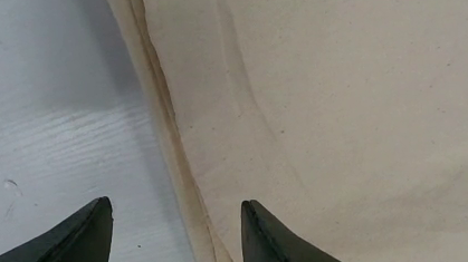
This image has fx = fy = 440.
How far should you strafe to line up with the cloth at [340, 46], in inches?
Right by 2.6 inches.

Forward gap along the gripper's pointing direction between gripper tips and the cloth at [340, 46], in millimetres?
73 millimetres.

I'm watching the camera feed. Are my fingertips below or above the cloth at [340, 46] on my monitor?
Below.

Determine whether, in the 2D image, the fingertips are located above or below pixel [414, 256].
Above.

